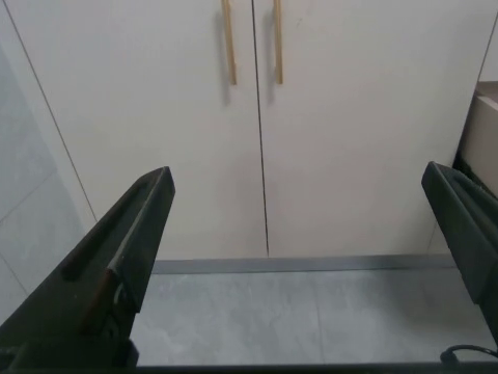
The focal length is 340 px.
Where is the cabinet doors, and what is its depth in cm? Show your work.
Location: (255, 114)
Edges: (60, 133), (258, 121)
Size in pixels = sqrt((258 - 60)**2 + (133 - 121)**2) = 198 px
Real size ~ 37.6 cm
Distance = focal length * real size / size in pixels = 340 * 37.6 / 198 = 64.6 cm
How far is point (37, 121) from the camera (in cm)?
61.5
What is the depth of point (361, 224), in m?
0.77
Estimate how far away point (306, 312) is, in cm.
83.0
